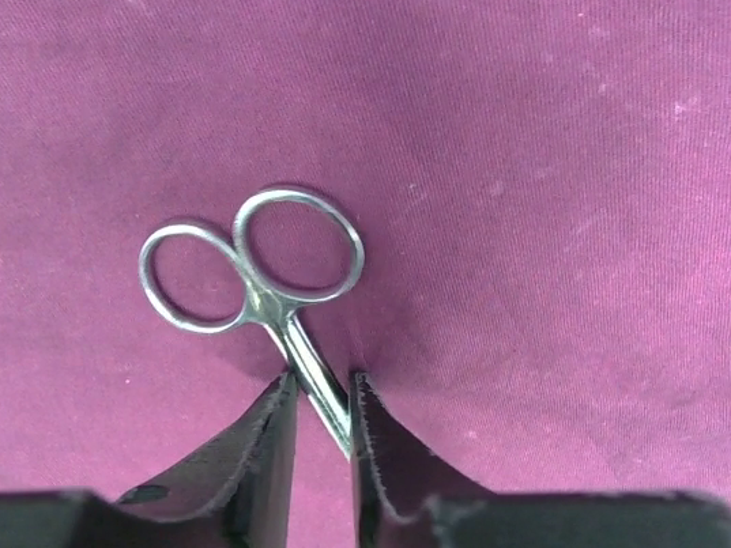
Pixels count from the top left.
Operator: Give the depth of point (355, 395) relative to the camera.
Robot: 5.0 inches
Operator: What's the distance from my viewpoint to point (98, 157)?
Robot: 4.3 inches
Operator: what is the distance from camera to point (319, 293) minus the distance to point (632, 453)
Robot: -1.4 inches
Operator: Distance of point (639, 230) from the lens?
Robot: 4.7 inches
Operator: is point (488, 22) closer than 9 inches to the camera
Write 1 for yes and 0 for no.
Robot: 1
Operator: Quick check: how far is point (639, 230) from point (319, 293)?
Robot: 2.9 inches
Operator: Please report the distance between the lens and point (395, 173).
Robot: 4.4 inches
